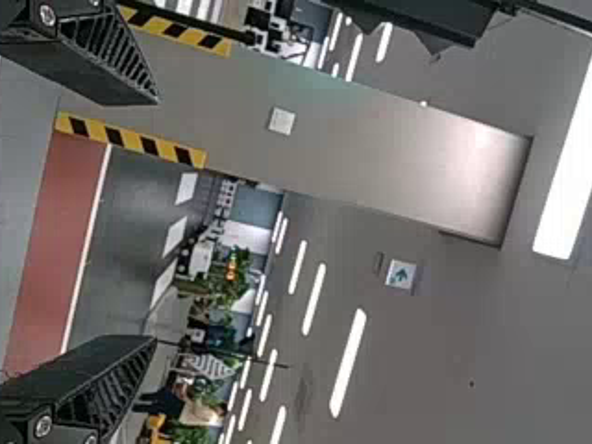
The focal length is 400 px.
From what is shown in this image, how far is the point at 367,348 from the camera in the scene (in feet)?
12.724

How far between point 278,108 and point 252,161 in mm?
329

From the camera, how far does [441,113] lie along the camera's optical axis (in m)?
2.324

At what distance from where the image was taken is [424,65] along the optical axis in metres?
4.277

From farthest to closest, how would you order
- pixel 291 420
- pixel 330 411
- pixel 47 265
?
pixel 291 420 > pixel 330 411 > pixel 47 265

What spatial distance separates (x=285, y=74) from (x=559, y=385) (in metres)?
2.067

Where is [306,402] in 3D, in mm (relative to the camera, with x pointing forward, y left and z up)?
(5076, -134, -2292)

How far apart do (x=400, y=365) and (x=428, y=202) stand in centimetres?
155.1

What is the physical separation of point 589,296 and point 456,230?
30.52 inches

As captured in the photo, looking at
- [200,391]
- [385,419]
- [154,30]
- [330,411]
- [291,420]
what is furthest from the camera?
[200,391]

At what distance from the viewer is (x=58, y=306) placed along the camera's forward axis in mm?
2830

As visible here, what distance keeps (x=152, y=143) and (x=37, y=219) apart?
1.168 metres

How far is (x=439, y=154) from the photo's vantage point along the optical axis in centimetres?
234.2

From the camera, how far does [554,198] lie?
2.086 meters

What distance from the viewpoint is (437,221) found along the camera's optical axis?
2.377 metres

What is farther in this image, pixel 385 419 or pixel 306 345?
pixel 306 345

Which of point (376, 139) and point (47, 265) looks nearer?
point (376, 139)

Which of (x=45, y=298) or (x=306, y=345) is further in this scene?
(x=306, y=345)

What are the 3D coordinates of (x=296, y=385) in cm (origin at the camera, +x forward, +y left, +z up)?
(561.6, -1.9, -229.9)

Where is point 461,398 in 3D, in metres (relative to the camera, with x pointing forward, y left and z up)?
(2.457, -1.032, -1.102)

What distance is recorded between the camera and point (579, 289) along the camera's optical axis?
1839mm

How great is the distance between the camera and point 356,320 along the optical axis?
4.231 metres

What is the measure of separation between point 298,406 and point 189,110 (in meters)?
4.443
